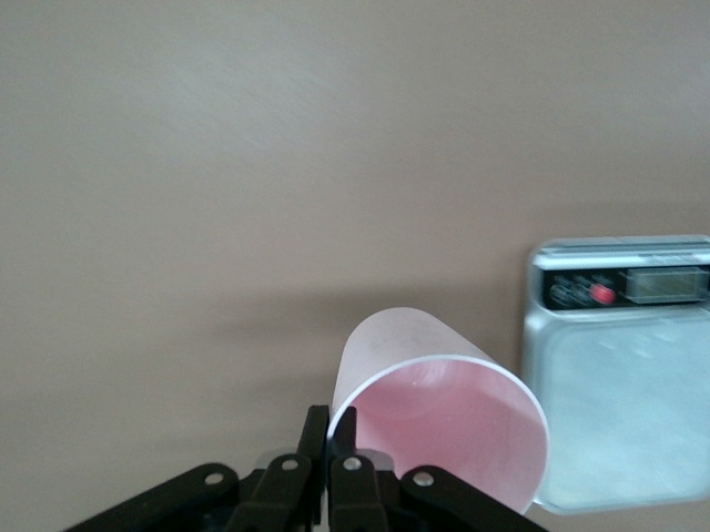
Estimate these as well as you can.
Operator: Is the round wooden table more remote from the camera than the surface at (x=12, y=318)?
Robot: round wooden table not visible
Operator: Estimate the camera's range to the surface at (x=70, y=24).
Robot: approx. 24.9 cm
Operator: Determine whether the cup is positioned at a distance of less than 50 cm from the camera.
Robot: yes
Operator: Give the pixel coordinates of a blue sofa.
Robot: not in this picture
